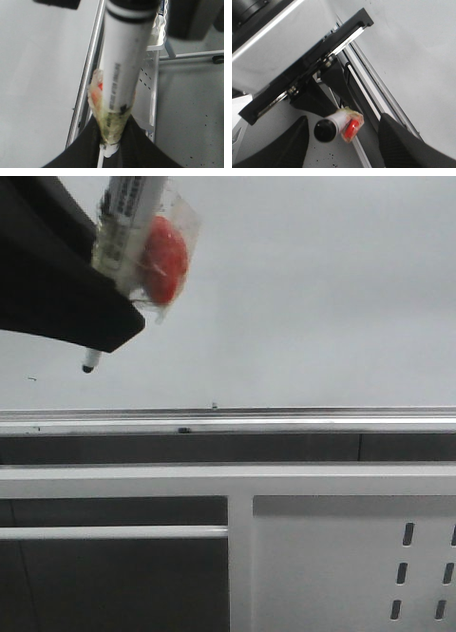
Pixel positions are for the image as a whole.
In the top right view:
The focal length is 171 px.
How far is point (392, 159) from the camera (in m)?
0.09
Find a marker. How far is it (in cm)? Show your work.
Pixel: (334, 125)
Edge pixels: (327, 116), (337, 134)
Size in pixels = sqrt((337 - 327)^2 + (134 - 116)^2) = 21 px
Physical size: about 1.6 cm
Depth = focal length * physical size / size in pixels = 171 * 1.6 / 21 = 13.0 cm
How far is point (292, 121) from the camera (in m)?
1.25
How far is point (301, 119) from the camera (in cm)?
10.3
